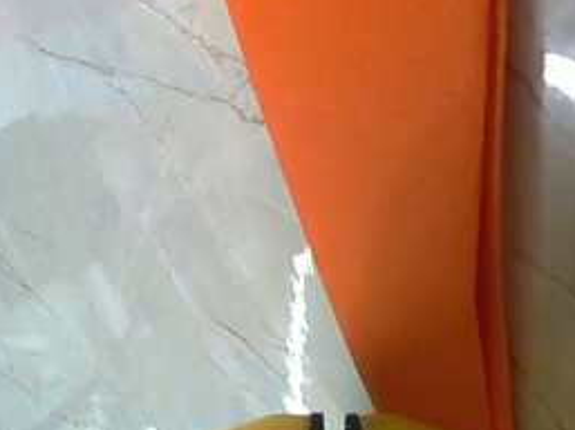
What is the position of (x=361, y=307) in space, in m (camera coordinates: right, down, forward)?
(0.007, 0.009, 0.087)

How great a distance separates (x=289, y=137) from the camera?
8.5 centimetres

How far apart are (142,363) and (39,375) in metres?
0.07

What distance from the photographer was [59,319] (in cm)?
17.6

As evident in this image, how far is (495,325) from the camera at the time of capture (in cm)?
7.4

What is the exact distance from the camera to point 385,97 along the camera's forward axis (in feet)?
0.23

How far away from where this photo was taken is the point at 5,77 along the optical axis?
0.489 ft

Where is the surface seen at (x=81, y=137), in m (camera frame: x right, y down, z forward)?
(-0.031, -0.012, 0.132)

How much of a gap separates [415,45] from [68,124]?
8.1cm

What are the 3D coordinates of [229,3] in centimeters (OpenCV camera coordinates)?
(-0.6, -2.1, 8.5)

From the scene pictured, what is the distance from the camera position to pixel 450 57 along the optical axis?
0.07 meters

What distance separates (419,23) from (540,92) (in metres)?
0.01

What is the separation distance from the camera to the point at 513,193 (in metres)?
0.07

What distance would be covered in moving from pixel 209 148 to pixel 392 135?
35 mm

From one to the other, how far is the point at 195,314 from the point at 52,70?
4.2 centimetres

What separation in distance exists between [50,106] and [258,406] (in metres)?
0.06

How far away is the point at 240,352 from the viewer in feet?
0.39

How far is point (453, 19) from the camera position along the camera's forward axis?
2.50 inches
